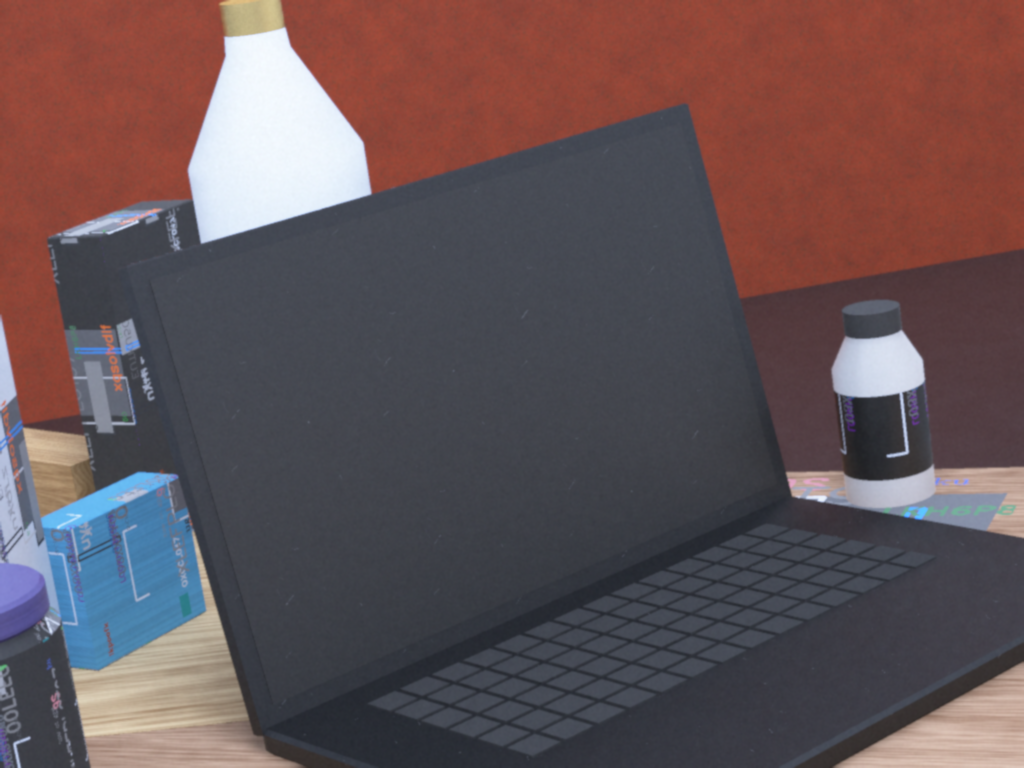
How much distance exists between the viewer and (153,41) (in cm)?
466.6

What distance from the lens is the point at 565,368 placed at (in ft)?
4.06

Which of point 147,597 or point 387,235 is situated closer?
point 387,235

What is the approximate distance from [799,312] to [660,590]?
11.815 ft

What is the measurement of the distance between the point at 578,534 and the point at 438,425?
0.10m

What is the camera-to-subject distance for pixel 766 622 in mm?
1149

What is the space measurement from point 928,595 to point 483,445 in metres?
0.22

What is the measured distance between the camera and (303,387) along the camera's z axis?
1.14 meters

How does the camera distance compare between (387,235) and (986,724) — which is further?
(387,235)

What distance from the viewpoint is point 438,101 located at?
477.2 centimetres

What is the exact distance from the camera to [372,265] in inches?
46.09

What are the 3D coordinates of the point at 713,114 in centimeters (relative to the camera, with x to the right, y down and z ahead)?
(39.0, -52.1, 485.8)

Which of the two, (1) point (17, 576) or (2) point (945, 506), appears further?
(2) point (945, 506)

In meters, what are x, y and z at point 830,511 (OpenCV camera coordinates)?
(0.164, 0.066, 1.291)

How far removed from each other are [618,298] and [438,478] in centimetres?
14.8

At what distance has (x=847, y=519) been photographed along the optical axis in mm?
1275

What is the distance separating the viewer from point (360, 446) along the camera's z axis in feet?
3.80
